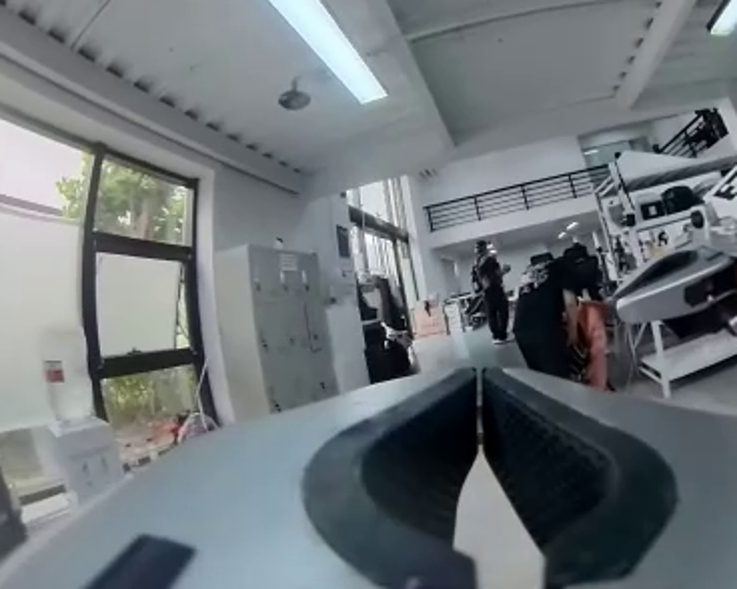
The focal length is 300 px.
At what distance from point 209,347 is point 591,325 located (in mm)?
3226

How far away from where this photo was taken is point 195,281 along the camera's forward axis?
271.6 centimetres

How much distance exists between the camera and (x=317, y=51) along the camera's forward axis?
4.239 feet

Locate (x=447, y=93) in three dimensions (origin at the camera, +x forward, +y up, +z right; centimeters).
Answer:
(216.7, 172.3, 59.0)

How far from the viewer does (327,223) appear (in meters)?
4.23

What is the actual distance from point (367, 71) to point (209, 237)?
1.95 m

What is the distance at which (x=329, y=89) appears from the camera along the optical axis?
82.09 inches

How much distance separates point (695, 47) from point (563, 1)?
174.7cm

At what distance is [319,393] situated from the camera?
286.1 centimetres

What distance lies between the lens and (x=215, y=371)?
2.62m

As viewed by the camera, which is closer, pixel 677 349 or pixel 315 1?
pixel 315 1

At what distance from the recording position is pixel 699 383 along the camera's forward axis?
153.1cm

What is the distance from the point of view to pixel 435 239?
186.29 inches

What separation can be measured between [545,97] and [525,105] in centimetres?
22.4

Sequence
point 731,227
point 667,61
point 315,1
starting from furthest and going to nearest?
1. point 667,61
2. point 315,1
3. point 731,227

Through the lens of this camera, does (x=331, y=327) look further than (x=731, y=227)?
Yes

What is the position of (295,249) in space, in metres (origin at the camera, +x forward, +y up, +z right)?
(3.606, 0.495, -0.850)

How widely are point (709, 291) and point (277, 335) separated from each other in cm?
263.7

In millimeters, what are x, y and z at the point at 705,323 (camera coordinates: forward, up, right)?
(171, -50, 297)

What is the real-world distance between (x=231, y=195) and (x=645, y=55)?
156.72 inches

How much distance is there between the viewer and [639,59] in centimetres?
132.6

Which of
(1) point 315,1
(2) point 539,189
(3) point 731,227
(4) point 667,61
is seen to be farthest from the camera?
(2) point 539,189

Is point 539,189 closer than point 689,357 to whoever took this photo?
No
